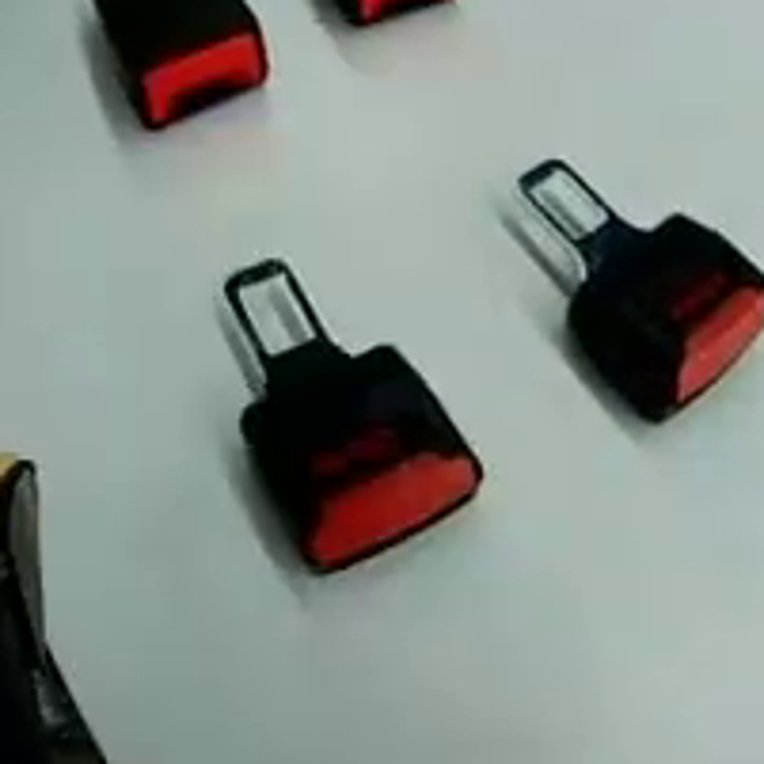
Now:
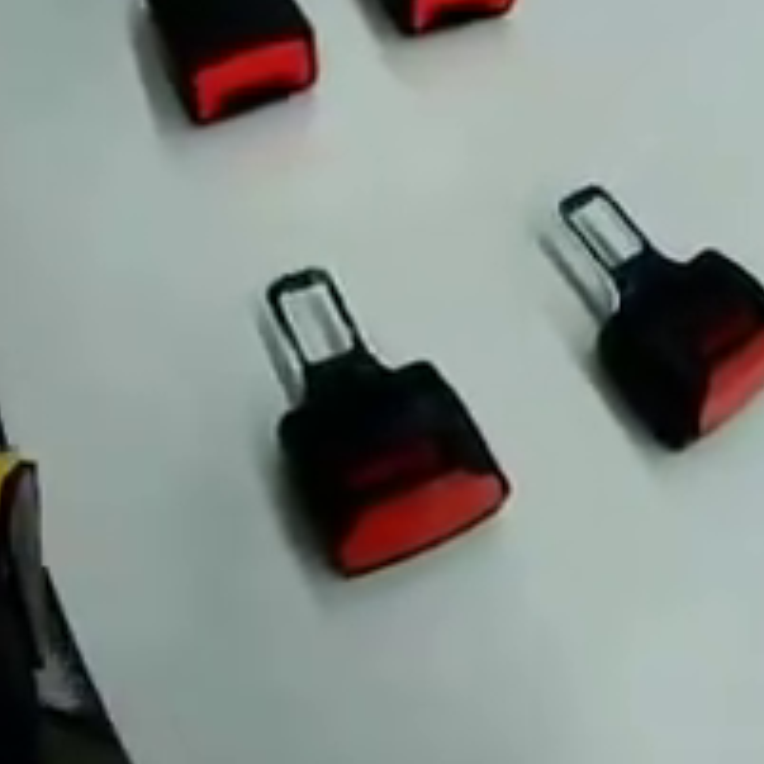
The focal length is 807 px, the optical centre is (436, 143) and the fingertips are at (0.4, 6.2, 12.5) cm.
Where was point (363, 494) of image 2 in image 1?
[332, 486]
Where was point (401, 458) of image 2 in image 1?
[368, 445]
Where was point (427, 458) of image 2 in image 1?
[395, 444]
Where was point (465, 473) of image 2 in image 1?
[435, 457]
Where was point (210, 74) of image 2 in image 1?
[161, 76]
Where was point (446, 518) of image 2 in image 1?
[420, 506]
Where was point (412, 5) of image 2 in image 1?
out of view
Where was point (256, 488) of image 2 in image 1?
[224, 485]
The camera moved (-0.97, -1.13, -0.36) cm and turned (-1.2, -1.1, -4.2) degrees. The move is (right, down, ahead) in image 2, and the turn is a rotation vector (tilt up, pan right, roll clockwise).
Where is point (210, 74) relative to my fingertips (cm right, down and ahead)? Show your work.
In image 1: (161, 76)
Lens distortion: small
Without the rotation = (161, 76) rotated by (1.2, 1.1, 4.2) degrees = (184, 40)
Shift in y = 40 - 74 = -34 px
Pixels from centre = 40 - 143 = -103 px
Depth = (focal length * move down - pixels from centre * move ahead) / shift = (807 * (-1.13) - (-103) * (-0.36)) / (-34) = (-911.91 - 37.08) / (-34) = -948.99 / (-34) = 27.9 cm
Right of the camera: about -8.0 cm
Down from the camera: about -2.5 cm
Offset = (right, down, depth) - fingertips = (-8.0, -2.5, 27.9) - (0.4, 6.2, 12.5) = (-8.4, -8.7, 15.4) cm
Between the fingers? no
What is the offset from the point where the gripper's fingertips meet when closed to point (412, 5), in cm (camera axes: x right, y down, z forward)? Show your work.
In image 1: out of view, so can't triangulate
Depth by eye: about 31.2 cm
Right of the camera = (x - centre x) * depth / focal length = (412 - 436) * 31.2 / 807 = -0.9 cm
Down from the camera = (y - centre y) * depth / focal length = (5 - 143) * 31.2 / 807 = -5.3 cm
Offset = (right, down, depth) - fingertips = (-0.9, -5.3, 31.2) - (0.4, 6.2, 12.5) = (-1.3, -11.5, 18.7) cm
Between the fingers? no
